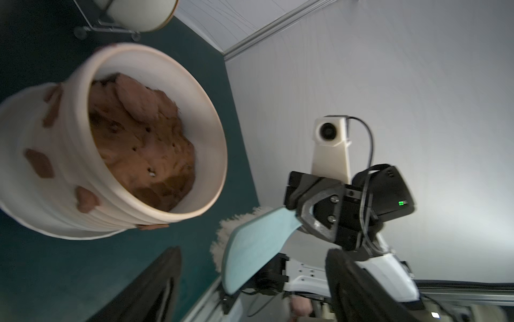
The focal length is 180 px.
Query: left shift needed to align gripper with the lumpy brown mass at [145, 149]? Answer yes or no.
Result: Yes
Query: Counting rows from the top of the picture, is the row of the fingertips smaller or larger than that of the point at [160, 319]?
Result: Smaller
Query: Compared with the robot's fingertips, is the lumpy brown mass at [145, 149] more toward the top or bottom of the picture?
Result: Top
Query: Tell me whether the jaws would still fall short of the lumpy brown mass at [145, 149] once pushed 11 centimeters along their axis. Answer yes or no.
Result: Yes
